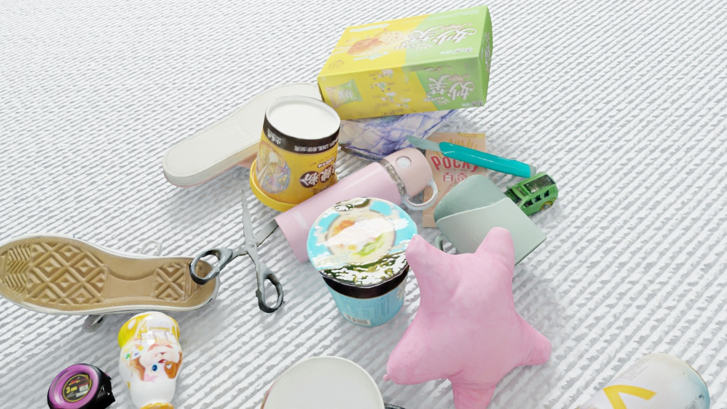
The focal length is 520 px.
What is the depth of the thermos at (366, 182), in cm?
64.5
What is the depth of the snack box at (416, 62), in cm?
69.6
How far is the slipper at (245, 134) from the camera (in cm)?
76.9
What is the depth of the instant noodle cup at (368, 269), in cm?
56.4
